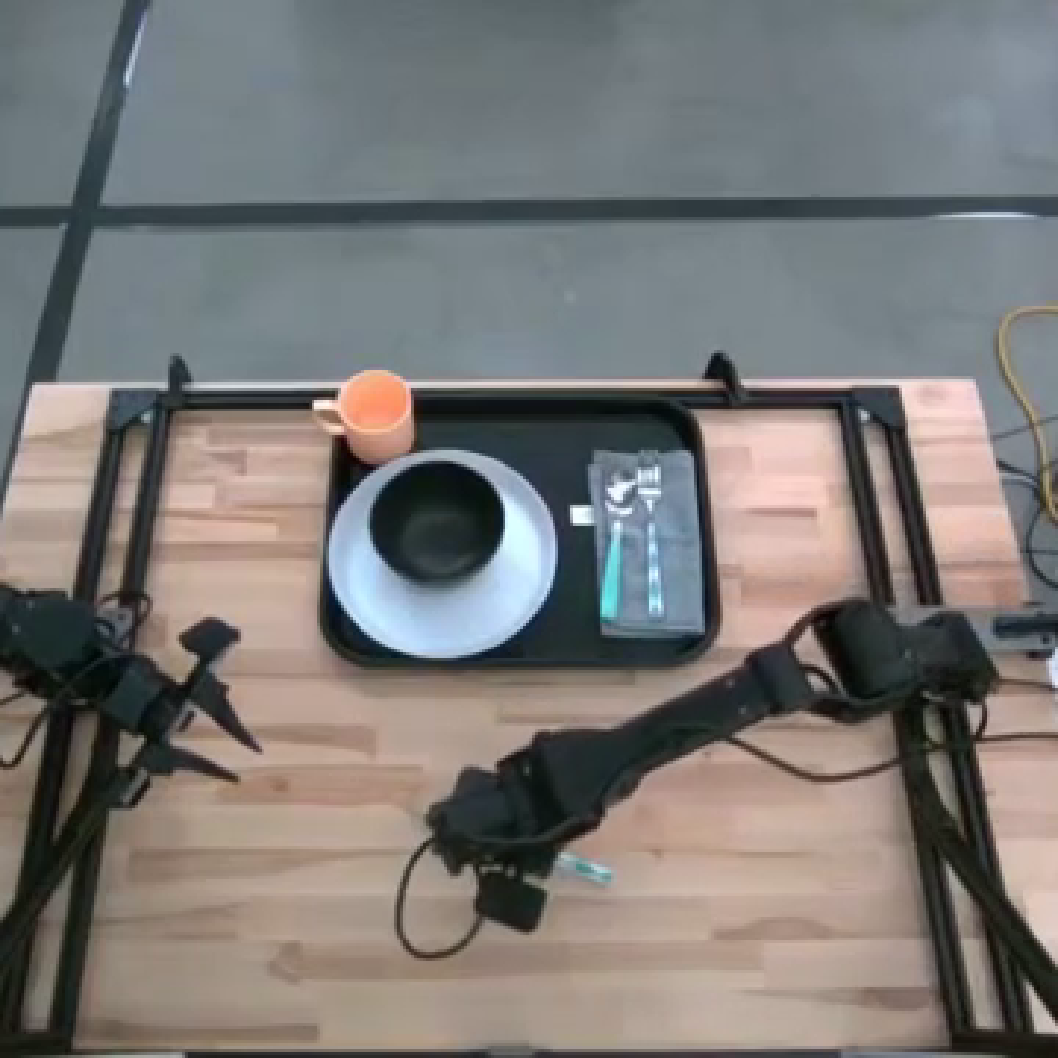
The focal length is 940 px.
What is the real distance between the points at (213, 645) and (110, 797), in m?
0.154
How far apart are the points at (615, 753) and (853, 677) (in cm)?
18.9
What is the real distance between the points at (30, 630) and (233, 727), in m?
0.190
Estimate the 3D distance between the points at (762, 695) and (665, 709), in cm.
7.5
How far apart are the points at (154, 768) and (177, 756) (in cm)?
2.2
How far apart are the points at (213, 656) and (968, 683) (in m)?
0.703
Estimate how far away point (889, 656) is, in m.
0.702
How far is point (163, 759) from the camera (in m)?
0.819
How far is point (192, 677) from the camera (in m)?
0.844
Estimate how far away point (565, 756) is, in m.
0.745
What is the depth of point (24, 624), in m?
0.773
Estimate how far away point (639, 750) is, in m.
0.724
